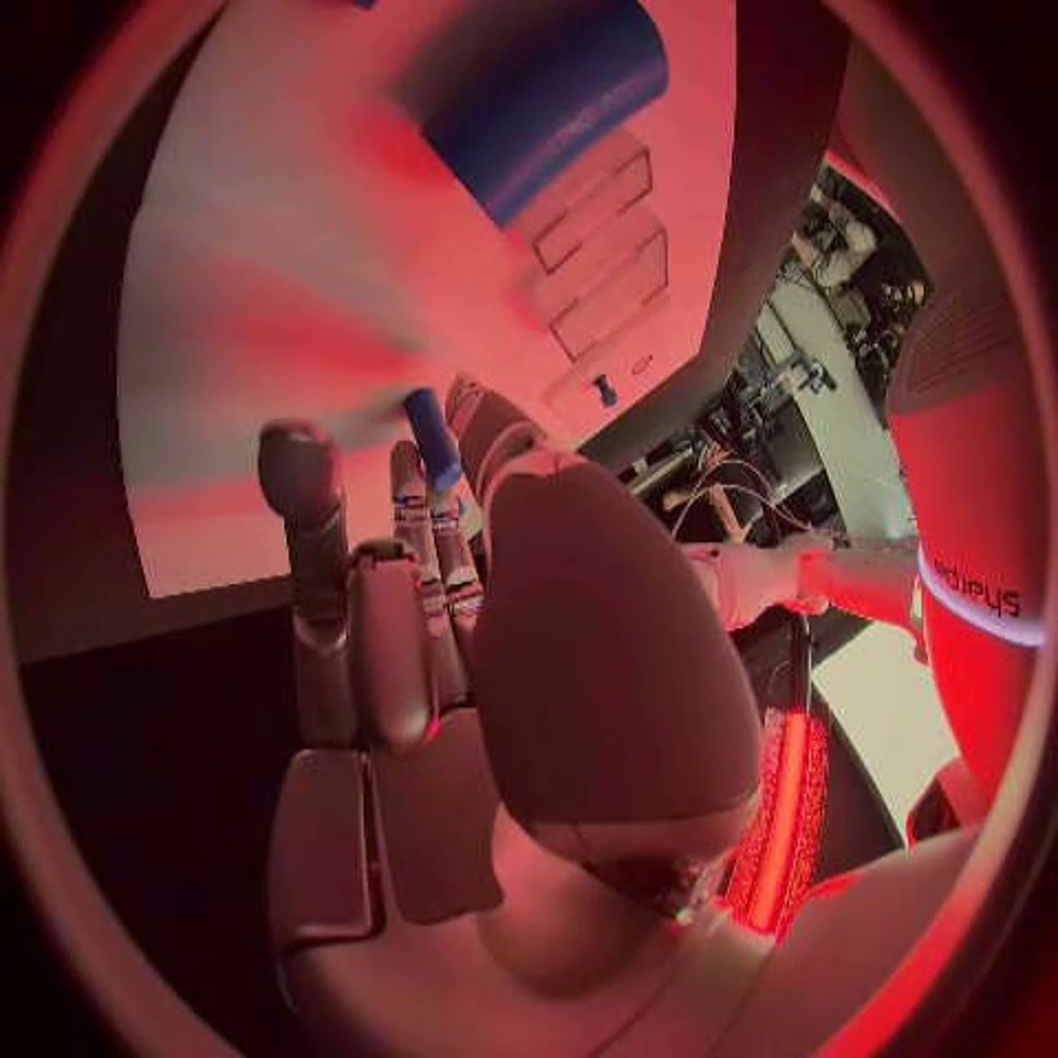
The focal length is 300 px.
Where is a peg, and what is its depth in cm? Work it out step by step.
Location: (430, 437)
Edge pixels: (417, 392), (450, 487)
Size in the image = √((450 - 417)² + (487 - 392)²) = 101 px
True size ≈ 4.1 cm
Distance = focal length × true size / size in the image = 300 × 4.1 / 101 = 12.2 cm
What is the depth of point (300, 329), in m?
0.078
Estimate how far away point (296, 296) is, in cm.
6.8
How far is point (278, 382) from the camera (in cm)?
8.6
